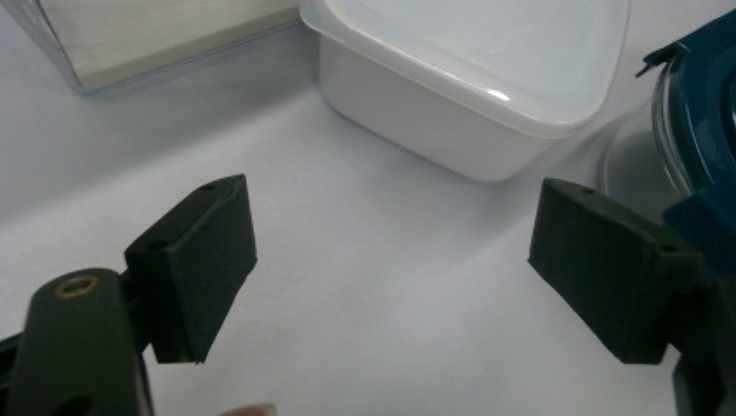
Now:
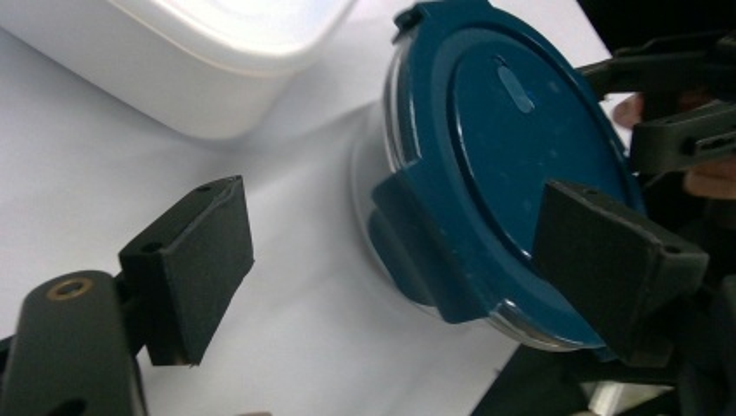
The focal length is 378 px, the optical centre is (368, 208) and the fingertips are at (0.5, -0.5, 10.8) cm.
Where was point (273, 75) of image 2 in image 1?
[563, 137]
